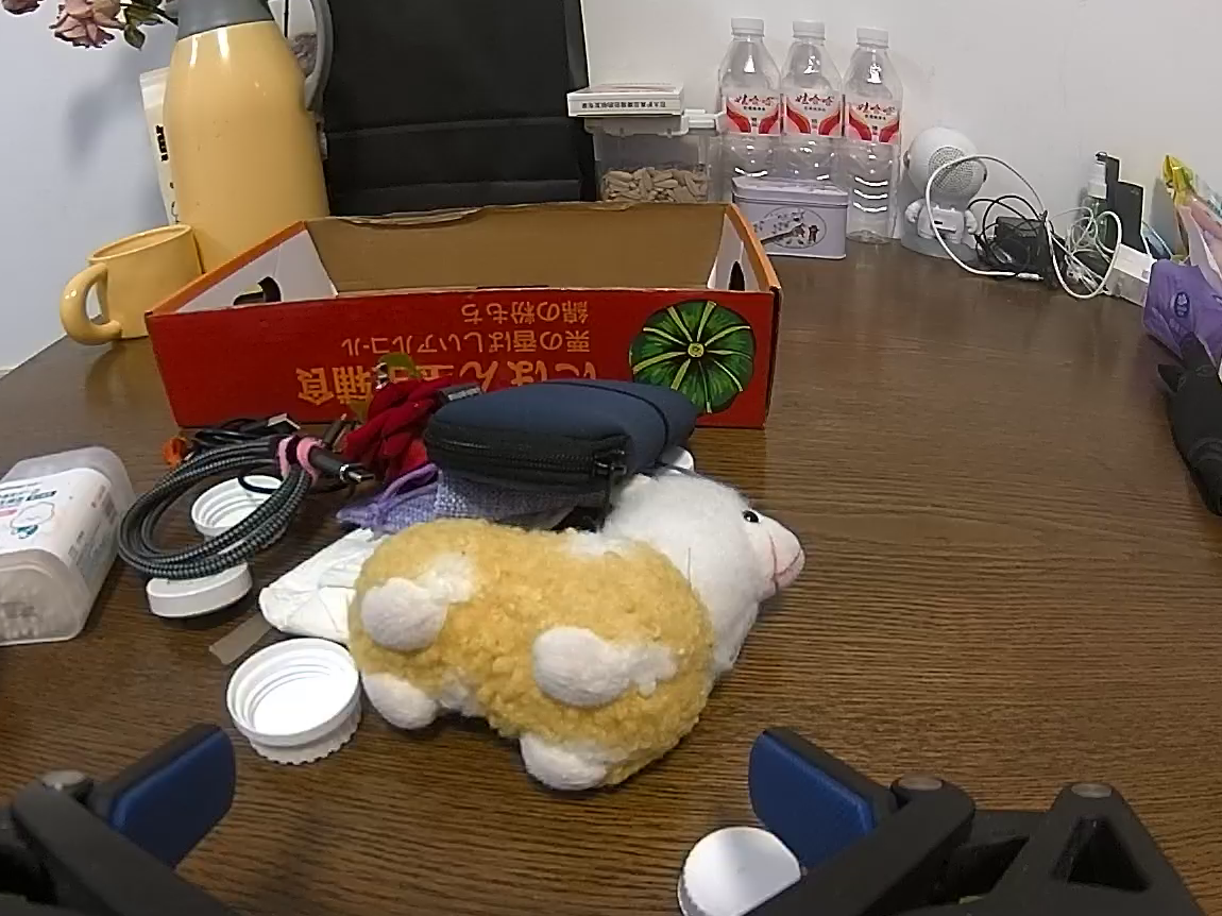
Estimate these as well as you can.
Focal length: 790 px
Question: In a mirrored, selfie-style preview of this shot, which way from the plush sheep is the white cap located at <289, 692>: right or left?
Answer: Right

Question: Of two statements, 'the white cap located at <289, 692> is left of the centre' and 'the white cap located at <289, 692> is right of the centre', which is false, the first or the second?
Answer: The second

